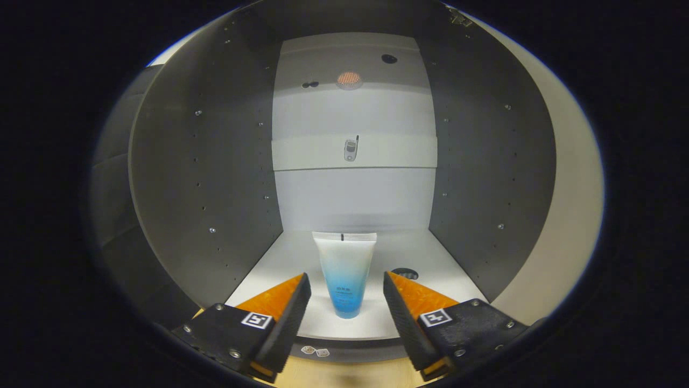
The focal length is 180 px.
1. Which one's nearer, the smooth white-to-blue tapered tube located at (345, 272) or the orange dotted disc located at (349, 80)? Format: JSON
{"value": "smooth white-to-blue tapered tube"}
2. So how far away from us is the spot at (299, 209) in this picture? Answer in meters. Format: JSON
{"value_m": 0.355}
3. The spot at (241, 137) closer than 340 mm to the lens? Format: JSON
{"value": true}
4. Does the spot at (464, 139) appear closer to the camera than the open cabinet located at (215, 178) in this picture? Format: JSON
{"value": false}
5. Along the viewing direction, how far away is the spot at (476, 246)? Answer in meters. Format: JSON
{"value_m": 0.191}
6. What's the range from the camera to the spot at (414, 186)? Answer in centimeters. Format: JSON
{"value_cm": 33.2}
